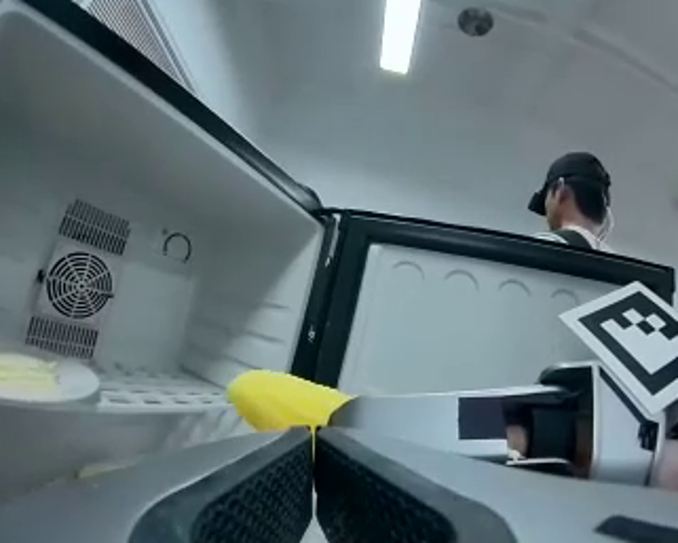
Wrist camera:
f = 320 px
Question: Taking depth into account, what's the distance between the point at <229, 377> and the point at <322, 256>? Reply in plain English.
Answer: The point at <322, 256> lies at a distance from the point at <229, 377> of about 7.8 inches.

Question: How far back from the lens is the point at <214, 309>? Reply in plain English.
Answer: The picture puts the point at <214, 309> at a depth of 17.1 inches.

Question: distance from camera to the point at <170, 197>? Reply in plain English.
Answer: The point at <170, 197> appears at a camera distance of 14.2 inches.

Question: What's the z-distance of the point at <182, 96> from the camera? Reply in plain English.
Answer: The point at <182, 96> is at a depth of 8.3 inches.

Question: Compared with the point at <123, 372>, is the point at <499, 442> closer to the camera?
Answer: Yes

